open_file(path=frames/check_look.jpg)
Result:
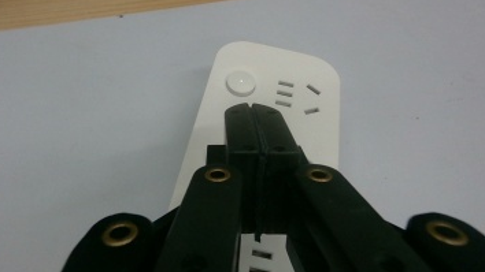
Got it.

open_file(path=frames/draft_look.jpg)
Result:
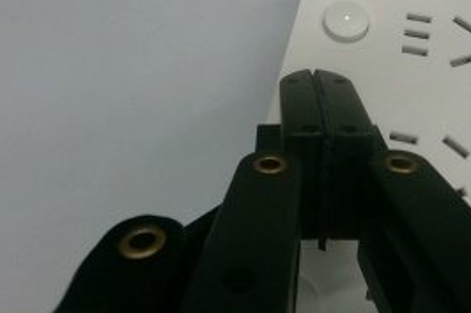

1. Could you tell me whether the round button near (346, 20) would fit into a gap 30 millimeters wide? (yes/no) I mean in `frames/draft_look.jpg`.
Yes
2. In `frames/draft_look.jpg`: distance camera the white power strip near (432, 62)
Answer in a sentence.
The white power strip near (432, 62) is at a depth of 116 millimeters.
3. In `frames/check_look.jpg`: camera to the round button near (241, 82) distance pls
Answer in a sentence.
The distance between the camera and the round button near (241, 82) comes out to 148 millimeters.
